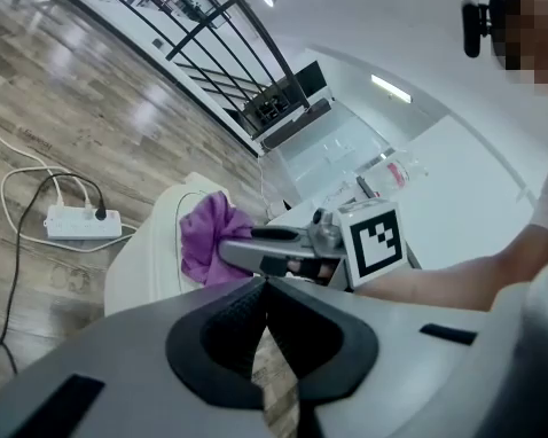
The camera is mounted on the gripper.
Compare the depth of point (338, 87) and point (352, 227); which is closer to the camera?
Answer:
Point (352, 227)
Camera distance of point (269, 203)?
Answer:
1.828 m
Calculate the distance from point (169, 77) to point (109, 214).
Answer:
1.520 m
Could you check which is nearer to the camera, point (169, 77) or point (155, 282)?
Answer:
Point (155, 282)
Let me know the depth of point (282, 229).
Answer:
0.229 m
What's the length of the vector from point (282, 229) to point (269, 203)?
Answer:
1.610 m
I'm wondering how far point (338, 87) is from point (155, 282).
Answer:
5.436 m
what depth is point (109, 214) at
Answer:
0.406 m
